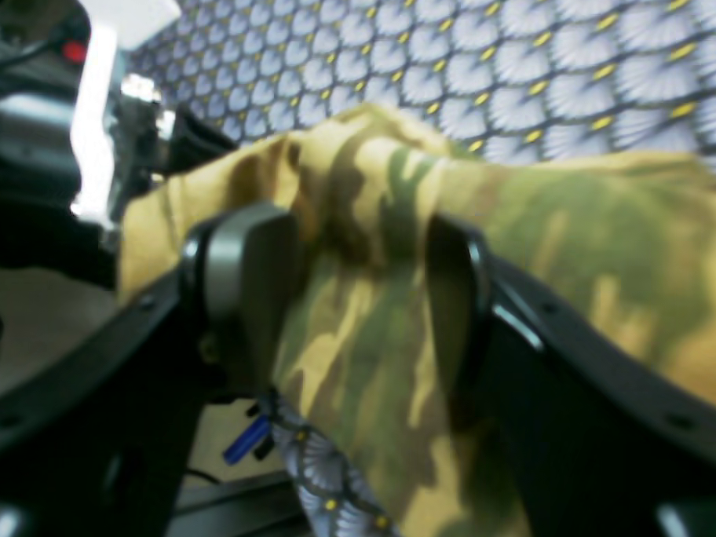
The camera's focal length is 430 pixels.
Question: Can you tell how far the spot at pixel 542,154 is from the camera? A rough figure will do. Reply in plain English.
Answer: From where the picture was taken, the spot at pixel 542,154 is about 21 cm away.

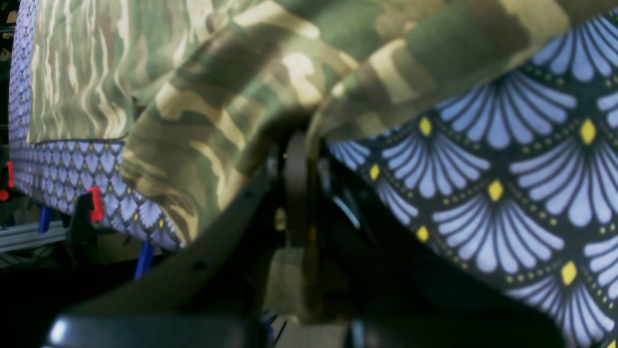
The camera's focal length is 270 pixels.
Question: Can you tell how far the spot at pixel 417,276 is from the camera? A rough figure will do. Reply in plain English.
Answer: From where the picture was taken, the spot at pixel 417,276 is about 5 cm away.

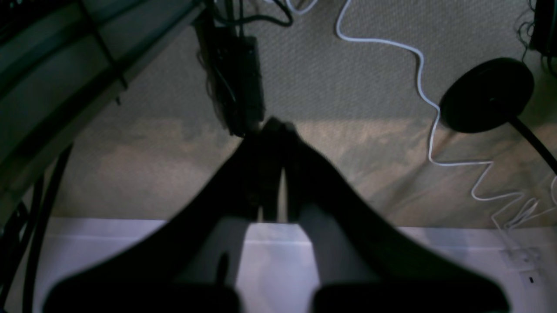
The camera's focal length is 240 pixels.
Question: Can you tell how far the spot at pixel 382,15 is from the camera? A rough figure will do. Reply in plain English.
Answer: From where the picture was taken, the spot at pixel 382,15 is about 39 cm away.

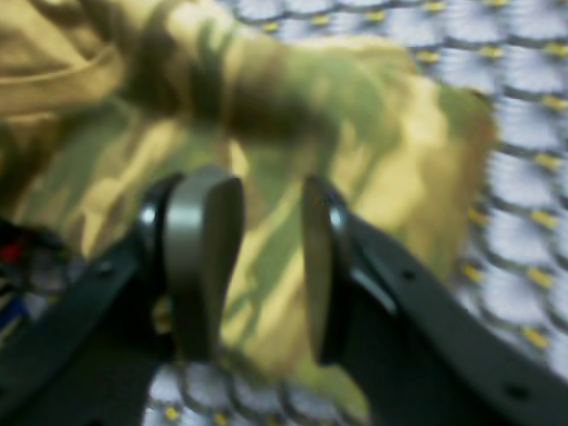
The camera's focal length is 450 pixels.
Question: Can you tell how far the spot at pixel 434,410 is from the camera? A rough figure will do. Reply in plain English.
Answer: From where the picture was taken, the spot at pixel 434,410 is about 7 cm away.

